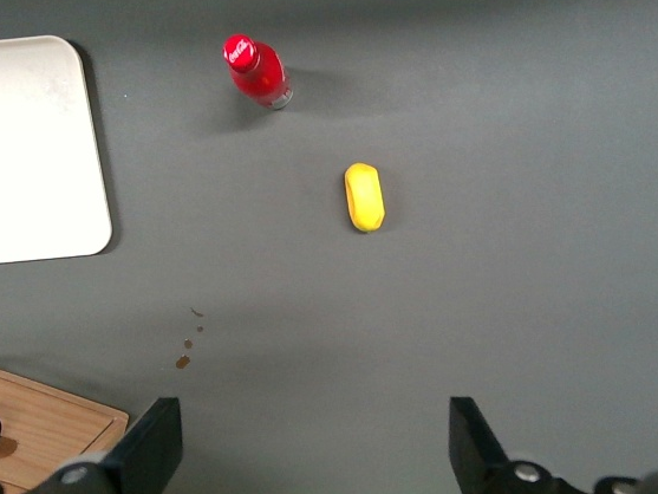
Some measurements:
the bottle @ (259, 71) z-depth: 411 mm
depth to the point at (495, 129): 559 mm
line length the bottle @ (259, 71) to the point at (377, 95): 191 mm
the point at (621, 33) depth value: 538 mm
